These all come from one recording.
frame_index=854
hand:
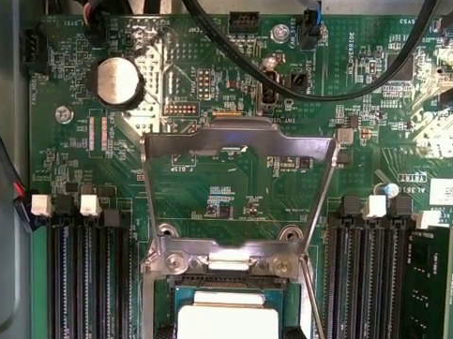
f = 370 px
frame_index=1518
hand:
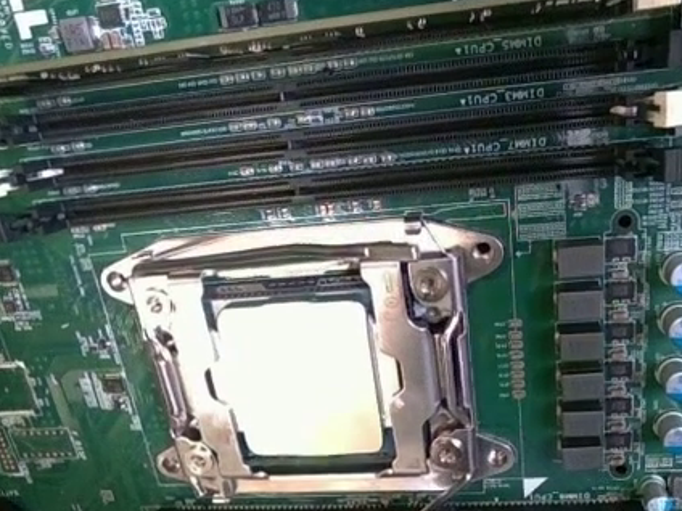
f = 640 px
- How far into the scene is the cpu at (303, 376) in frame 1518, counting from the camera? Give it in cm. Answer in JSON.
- {"estimate_cm": 16.1}
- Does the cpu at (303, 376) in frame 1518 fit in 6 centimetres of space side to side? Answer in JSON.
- {"estimate": true}
